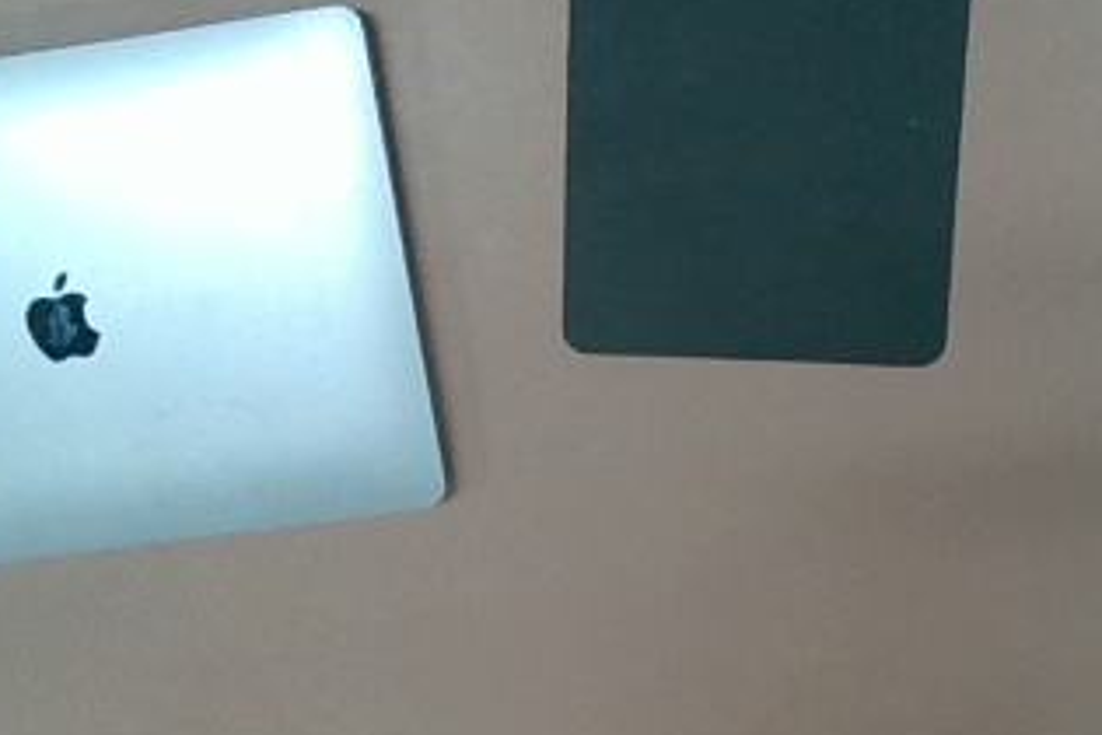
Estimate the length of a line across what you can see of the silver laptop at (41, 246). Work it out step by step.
Actual size: about 21.1 cm
Edge pixels: (13, 59), (87, 547)
Size in pixels = sqrt((87 - 13)^2 + (547 - 59)^2) = 494 px
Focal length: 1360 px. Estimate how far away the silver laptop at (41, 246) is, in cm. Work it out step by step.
Depth = focal length * actual size / size in pixels = 1360 * 21.1 / 494 = 58.1 cm
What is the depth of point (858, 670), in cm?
61.6
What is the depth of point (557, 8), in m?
0.558
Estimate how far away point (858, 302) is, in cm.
58.1
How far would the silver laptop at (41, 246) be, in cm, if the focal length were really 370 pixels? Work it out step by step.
Depth = focal length * actual size / size in pixels = 370 * 21.1 / 494 = 15.8 cm
